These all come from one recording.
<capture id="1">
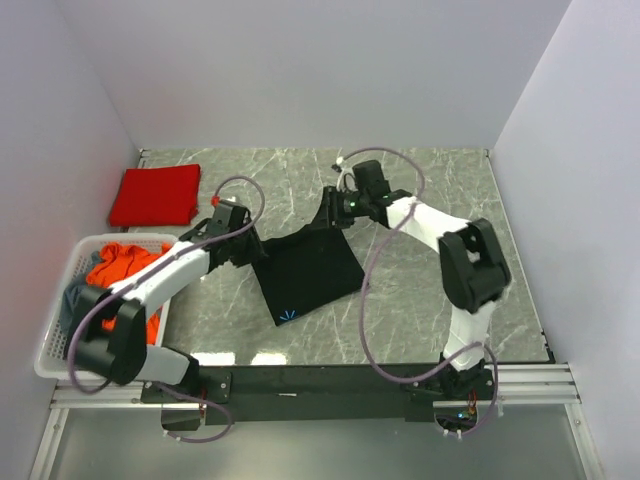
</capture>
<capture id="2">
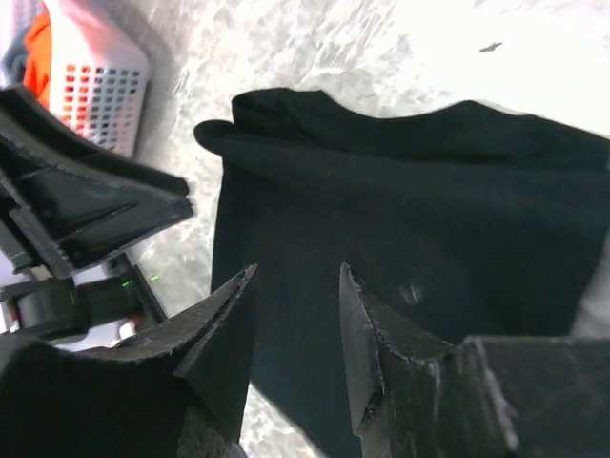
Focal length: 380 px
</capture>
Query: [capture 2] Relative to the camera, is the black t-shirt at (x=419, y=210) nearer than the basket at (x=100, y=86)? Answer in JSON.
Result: {"result": true}
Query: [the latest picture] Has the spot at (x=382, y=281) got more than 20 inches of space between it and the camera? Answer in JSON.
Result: {"result": false}
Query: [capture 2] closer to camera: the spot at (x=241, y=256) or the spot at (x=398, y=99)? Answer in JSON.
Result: {"result": "spot at (x=398, y=99)"}
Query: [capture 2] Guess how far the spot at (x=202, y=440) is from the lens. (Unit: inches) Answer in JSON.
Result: {"result_in": 3.0}
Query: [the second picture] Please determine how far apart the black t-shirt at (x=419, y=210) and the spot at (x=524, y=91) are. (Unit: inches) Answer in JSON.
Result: {"result_in": 3.1}
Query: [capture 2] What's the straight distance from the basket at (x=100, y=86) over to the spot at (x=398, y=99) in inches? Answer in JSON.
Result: {"result_in": 13.1}
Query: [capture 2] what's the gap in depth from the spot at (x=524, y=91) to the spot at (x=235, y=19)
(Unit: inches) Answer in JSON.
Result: {"result_in": 5.6}
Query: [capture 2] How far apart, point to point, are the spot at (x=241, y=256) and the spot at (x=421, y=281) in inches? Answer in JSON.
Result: {"result_in": 7.0}
